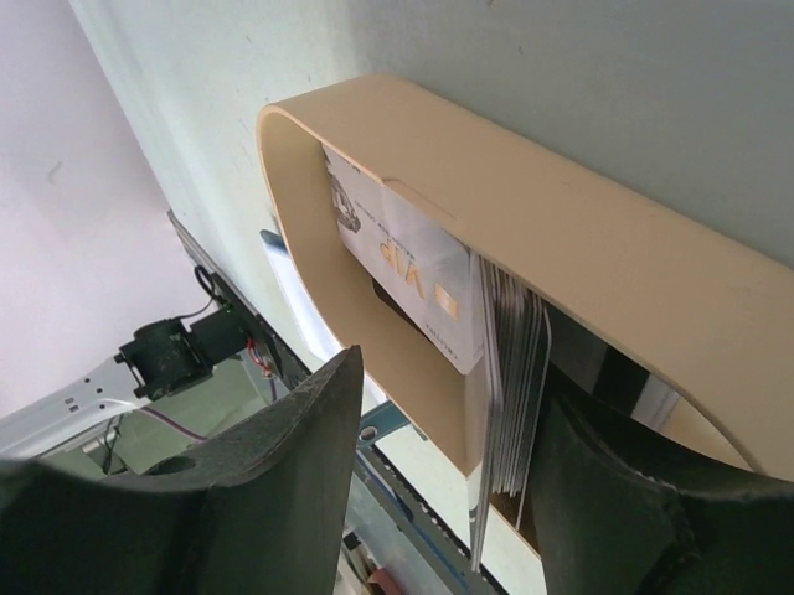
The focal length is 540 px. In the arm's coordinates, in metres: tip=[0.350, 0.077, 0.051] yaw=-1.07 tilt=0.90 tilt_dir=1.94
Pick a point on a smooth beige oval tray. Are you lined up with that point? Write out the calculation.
Smooth beige oval tray: pixel (690, 303)
Where the gripper would land, going straight down: (467, 340)
Error right in the picture ≈ 0.051 m
Error up in the picture ≈ 0.055 m
Picture right, in the arm's axes = (cos(yaw), sin(yaw)) = (cos(-1.07), sin(-1.07)) = (0.480, -0.877)
Picture up, in the arm's axes = (-sin(yaw), cos(yaw)) = (0.877, 0.480)
Move = error right × picture right + error up × picture up = 0.051 × (0.480, -0.877) + 0.055 × (0.877, 0.480) = (0.073, -0.018) m
New position = tip + move = (0.350, 0.077) + (0.073, -0.018) = (0.423, 0.059) m
Distance to move = √(0.073² + (-0.018)²) = 0.075 m
Lined up (within 0.02 m)? 0.075 ≥ 0.02, so no
